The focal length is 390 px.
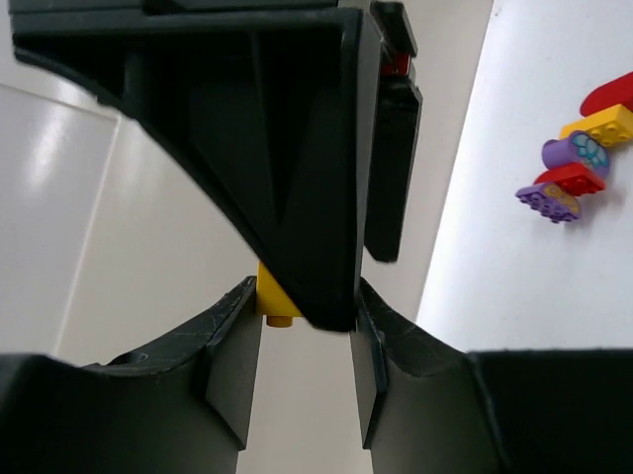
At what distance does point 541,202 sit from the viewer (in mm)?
413

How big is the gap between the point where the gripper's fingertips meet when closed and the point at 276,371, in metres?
0.506

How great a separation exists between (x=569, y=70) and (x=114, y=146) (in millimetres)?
627

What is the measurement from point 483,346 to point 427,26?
0.540m

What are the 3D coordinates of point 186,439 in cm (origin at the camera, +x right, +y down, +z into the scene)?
(-2.4, 3.5, 6.9)

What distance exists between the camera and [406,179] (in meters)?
0.186

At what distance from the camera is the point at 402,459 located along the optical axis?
68 millimetres

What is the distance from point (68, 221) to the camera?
560mm

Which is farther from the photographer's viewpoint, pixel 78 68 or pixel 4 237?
pixel 4 237

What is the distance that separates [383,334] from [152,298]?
54.4 centimetres

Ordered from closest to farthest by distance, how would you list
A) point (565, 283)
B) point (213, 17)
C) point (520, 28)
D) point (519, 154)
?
point (213, 17)
point (565, 283)
point (519, 154)
point (520, 28)

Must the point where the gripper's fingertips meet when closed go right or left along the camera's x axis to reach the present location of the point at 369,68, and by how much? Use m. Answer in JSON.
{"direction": "right", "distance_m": 0.017}

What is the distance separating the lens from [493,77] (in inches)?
25.50

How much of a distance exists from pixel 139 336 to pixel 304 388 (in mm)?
266

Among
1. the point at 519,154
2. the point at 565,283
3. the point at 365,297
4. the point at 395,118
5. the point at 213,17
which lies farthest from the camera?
the point at 519,154

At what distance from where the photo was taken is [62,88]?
555mm

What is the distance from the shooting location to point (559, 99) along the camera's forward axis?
1.636ft

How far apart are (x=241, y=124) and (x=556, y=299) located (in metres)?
0.441

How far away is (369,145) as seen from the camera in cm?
9.9

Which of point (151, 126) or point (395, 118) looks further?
point (395, 118)

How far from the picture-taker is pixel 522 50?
0.594 metres

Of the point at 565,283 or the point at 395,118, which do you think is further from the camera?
the point at 565,283

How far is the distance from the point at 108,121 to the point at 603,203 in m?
0.652

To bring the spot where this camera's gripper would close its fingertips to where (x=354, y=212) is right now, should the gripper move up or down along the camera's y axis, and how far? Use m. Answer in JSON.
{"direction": "up", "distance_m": 0.024}

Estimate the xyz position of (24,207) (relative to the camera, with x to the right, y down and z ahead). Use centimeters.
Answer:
(-42.2, -5.0, 54.7)

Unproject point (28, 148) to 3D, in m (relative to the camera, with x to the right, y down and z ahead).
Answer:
(-0.418, -0.135, 0.549)

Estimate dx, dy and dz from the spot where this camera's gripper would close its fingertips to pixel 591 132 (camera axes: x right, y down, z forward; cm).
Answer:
(28.6, -12.9, 24.4)
